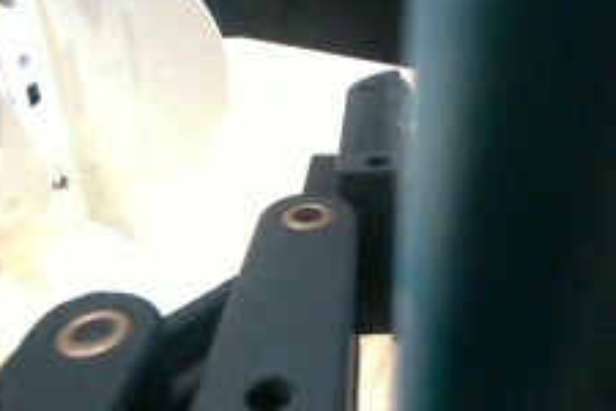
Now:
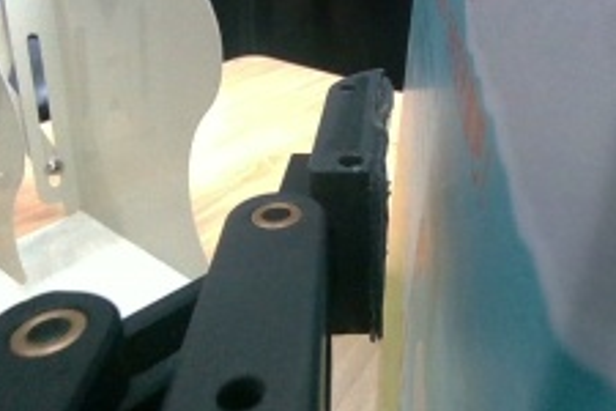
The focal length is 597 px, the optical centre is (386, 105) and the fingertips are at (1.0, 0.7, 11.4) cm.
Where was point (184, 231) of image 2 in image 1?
[199, 231]
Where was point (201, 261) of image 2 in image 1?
[219, 262]
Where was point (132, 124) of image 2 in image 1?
[134, 133]
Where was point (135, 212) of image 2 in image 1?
[144, 216]
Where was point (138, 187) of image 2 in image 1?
[145, 192]
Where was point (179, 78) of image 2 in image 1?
[181, 85]
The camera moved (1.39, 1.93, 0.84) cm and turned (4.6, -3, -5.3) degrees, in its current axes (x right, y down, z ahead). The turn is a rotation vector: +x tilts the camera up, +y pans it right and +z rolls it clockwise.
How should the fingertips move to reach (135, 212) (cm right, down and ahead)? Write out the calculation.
In image 1: (144, 216)
Lens distortion: small
Without the rotation = (144, 216) rotated by (-4.6, 3, 5.3) degrees = (165, 242)
Shift in x = 165 - 135 = 30 px
Pixels from centre = 165 - 386 = -221 px
Depth = (focal length * move right - pixels from centre * move ahead) / shift = (597 * 1.39 - (-221) * 0.84) / 30 = (829.83 - (-185.64)) / 30 = 1015.47 / 30 = 33.8 cm
Right of the camera = (x - centre x) * depth / focal length = (135 - 386) * 33.8 / 597 = -14.2 cm
Down from the camera = (y - centre y) * depth / focal length = (212 - 105) * 33.8 / 597 = 6.1 cm
Offset = (right, down, depth) - fingertips = (-14.2, 6.1, 33.8) - (1.0, 0.7, 11.4) = (-15.2, 5.4, 22.4) cm
Would closing now pinch that exact spot? no
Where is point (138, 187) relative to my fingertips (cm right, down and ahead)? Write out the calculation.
In image 1: (145, 192)
Lens distortion: small
Without the rotation = (145, 192) rotated by (-4.6, 3, 5.3) degrees = (169, 218)
Shift in x = 169 - 138 = 31 px
Pixels from centre = 169 - 386 = -217 px
Depth = (focal length * move right - pixels from centre * move ahead) / shift = (597 * 1.39 - (-217) * 0.84) / 31 = (829.83 - (-182.28)) / 31 = 1012.11 / 31 = 32.6 cm
Right of the camera = (x - centre x) * depth / focal length = (138 - 386) * 32.6 / 597 = -13.5 cm
Down from the camera = (y - centre y) * depth / focal length = (187 - 105) * 32.6 / 597 = 4.5 cm
Offset = (right, down, depth) - fingertips = (-13.5, 4.5, 32.6) - (1.0, 0.7, 11.4) = (-14.5, 3.8, 21.2) cm
Would closing now pinch that exact spot? no
